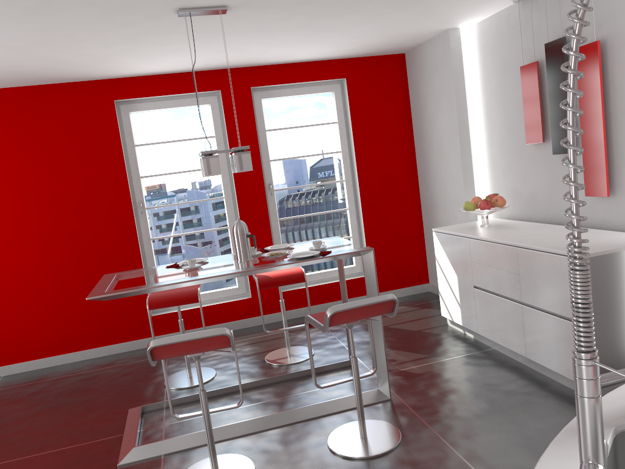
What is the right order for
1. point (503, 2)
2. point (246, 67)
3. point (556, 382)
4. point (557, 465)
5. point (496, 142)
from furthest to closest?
point (246, 67) > point (496, 142) > point (503, 2) > point (556, 382) > point (557, 465)

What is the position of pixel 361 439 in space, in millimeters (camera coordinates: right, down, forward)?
(272, 1148, 3035)

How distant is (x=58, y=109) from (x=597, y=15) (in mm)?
4429

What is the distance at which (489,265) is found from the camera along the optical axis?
3.91m

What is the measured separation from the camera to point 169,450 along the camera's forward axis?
10.5 ft

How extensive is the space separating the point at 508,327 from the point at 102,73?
397cm

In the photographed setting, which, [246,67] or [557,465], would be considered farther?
[246,67]

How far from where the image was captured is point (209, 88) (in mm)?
5287

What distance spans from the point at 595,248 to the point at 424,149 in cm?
278

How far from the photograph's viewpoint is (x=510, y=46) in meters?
4.37

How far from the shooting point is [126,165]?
17.2 ft

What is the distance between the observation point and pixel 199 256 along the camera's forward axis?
553cm

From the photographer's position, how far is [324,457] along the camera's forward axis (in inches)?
115

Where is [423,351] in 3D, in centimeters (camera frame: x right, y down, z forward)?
(88, 92, 427)

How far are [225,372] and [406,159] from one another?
117 inches

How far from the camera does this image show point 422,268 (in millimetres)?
6022

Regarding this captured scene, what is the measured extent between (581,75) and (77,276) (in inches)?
201

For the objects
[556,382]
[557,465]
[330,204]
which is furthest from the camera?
[330,204]

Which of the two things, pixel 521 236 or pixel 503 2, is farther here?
pixel 503 2

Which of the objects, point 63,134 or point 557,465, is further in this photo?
point 63,134

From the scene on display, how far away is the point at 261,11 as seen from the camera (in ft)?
11.7

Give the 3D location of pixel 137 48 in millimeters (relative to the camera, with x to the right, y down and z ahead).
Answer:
(-1328, -1407, 4097)

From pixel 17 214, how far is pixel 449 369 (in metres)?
4.02
